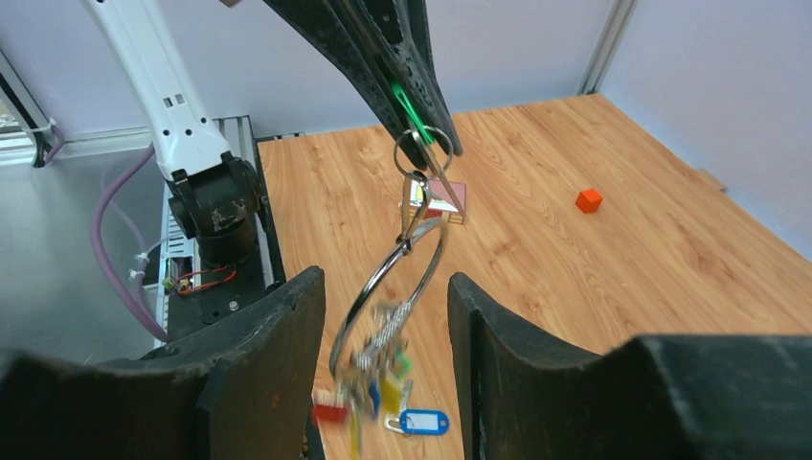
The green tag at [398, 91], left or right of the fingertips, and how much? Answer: About 0.5 cm right.
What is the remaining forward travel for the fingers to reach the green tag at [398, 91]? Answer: 2.2 cm more.
